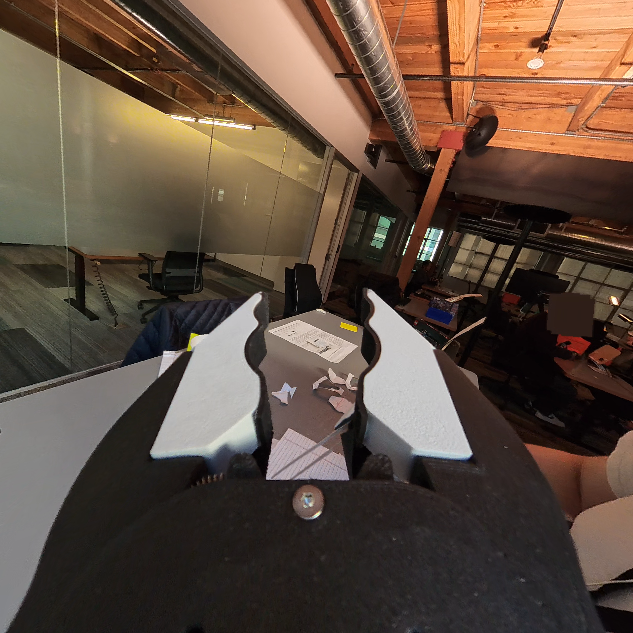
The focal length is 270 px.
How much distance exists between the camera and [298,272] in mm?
2411

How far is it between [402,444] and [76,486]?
72 mm

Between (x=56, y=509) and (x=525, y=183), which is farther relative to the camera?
(x=525, y=183)

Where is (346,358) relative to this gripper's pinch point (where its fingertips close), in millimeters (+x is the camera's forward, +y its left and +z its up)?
(759, -105, -158)

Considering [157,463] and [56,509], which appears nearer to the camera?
[157,463]

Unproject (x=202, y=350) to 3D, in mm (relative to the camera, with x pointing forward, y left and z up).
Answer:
(92, 40, -12)

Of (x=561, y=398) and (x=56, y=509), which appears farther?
(x=561, y=398)

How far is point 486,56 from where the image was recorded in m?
2.74

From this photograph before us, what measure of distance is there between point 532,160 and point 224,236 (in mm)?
3907

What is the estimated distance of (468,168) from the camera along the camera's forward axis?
368.3 centimetres

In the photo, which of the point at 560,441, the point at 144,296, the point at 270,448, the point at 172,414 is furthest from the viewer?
the point at 144,296

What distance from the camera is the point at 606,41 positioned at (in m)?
2.23

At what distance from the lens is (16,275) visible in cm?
309.6

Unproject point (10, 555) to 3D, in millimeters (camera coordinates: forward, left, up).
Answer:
(271, 312, -243)

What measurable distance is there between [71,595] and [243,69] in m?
2.87

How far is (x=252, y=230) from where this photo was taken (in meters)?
2.89

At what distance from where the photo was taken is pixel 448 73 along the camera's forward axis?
3123mm

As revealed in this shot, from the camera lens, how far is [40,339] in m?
2.17

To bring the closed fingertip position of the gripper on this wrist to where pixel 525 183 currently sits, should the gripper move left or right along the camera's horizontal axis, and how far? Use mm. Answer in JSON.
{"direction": "right", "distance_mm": 2705}

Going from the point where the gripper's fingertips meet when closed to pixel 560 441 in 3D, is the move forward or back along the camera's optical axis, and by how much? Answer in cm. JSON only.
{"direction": "forward", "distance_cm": 261.3}

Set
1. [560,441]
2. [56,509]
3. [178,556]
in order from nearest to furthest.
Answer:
[178,556] → [56,509] → [560,441]

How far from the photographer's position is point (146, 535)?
46mm

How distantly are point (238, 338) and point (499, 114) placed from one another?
15.879ft

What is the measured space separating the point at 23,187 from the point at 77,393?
62.85 inches

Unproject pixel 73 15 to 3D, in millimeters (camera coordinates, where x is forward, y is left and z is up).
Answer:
(1297, 1189, 1473)

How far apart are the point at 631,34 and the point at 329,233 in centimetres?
346.1

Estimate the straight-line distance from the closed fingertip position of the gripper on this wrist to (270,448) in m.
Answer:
0.41
